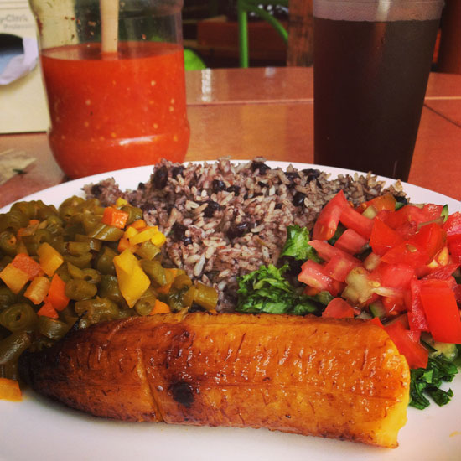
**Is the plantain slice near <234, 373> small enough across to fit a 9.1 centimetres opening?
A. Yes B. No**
A.

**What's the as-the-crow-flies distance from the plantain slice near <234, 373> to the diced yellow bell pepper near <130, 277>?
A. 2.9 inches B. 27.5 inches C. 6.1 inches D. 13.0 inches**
A.

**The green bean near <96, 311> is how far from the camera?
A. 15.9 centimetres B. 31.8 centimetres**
B.

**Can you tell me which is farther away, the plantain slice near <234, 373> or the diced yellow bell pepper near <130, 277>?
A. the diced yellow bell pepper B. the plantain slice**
A.

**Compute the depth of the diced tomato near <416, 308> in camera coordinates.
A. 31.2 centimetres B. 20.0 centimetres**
A.

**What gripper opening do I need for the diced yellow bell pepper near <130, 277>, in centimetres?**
1.2 centimetres

